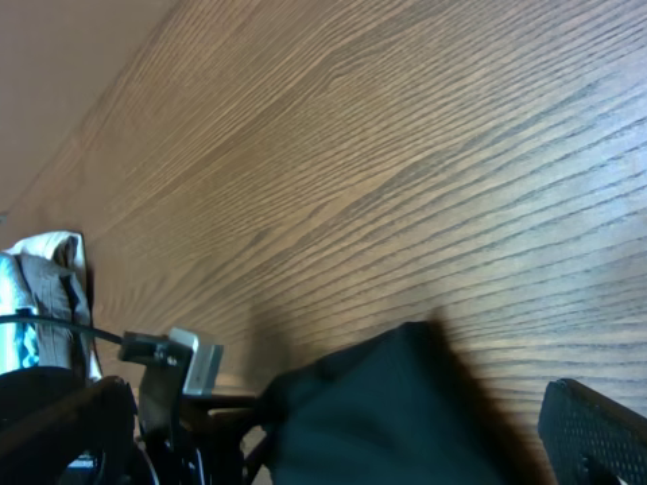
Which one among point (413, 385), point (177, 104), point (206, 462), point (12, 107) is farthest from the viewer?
point (12, 107)

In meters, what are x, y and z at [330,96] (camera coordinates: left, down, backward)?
(-0.006, -0.110, -0.327)

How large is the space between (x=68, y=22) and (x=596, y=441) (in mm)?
521

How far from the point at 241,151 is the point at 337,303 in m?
0.166

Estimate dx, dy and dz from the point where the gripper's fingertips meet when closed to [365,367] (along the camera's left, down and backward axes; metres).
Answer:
(-0.026, 0.050, -0.201)

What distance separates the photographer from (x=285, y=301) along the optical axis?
0.379m

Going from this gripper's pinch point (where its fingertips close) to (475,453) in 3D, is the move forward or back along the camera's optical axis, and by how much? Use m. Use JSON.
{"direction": "forward", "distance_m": 0.148}

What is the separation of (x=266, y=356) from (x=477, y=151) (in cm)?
25.8

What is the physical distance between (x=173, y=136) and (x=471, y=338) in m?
0.367

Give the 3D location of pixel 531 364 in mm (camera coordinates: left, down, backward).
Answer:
(-120, 70, -247)

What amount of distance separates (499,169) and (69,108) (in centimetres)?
55.9

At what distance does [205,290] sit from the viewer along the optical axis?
1.497 ft

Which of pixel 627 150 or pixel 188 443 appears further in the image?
pixel 188 443

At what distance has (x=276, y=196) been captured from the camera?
37.4 centimetres

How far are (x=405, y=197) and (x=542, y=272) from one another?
98 mm

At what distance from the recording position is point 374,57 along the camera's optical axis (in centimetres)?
29.9

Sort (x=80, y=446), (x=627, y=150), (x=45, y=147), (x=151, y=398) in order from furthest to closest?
(x=45, y=147) > (x=151, y=398) > (x=627, y=150) > (x=80, y=446)

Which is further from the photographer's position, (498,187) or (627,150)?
(498,187)

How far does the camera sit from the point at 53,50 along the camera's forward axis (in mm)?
460

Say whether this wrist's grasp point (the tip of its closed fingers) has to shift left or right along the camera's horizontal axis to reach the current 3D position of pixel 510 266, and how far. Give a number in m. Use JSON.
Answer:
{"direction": "right", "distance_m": 0.106}

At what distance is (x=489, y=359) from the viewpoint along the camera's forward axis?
0.863 ft

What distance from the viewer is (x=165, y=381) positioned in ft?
1.018

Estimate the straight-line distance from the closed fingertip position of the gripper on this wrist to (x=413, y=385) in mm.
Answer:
188

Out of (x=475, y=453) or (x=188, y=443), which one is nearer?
(x=475, y=453)

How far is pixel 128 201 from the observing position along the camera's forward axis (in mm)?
549

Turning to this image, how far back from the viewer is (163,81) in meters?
0.474

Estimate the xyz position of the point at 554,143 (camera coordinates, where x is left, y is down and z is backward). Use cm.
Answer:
(-12.4, -5.3, -22.9)
